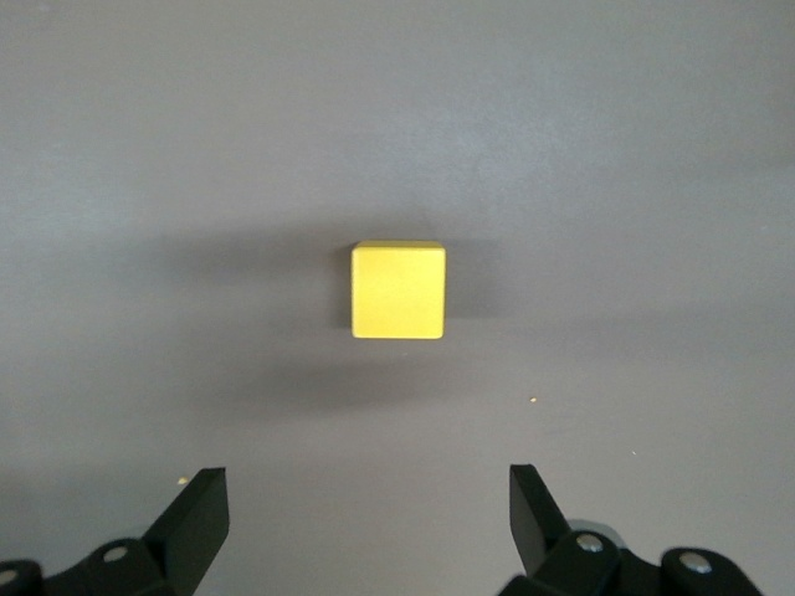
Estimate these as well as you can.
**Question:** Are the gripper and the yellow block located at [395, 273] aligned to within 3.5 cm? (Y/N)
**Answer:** N

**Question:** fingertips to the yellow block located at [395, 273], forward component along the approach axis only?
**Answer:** approximately 3.9 in

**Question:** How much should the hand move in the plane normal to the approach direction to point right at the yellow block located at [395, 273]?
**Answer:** right by 0.4 in, then up by 2.5 in

